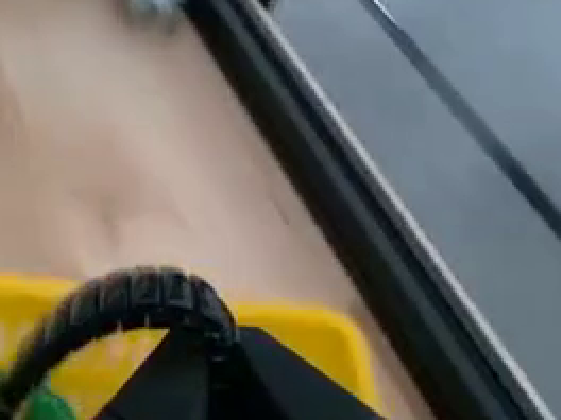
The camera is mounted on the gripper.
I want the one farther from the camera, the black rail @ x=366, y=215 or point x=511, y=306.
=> point x=511, y=306
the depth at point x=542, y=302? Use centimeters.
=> approx. 176.5 cm
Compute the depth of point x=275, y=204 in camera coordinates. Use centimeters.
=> approx. 27.1 cm
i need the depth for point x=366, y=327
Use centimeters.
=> approx. 24.8 cm
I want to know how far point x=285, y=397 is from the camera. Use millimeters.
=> approx. 80 mm
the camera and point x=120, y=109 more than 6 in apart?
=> yep
